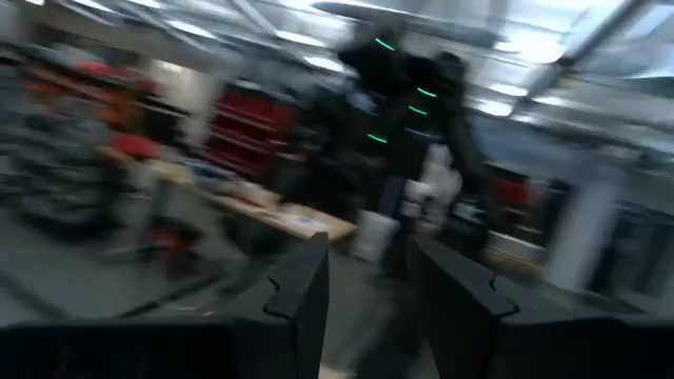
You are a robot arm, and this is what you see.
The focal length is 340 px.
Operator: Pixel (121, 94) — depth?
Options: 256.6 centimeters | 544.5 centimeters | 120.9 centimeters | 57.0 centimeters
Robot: 256.6 centimeters
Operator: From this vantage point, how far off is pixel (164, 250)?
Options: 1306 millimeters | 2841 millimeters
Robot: 2841 millimeters
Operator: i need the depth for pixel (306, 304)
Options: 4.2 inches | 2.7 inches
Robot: 2.7 inches
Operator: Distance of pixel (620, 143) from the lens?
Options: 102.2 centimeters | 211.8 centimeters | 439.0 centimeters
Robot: 439.0 centimeters
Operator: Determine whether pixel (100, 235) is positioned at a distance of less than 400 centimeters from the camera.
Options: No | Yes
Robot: Yes
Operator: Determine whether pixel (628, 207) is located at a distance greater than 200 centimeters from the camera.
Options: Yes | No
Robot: Yes
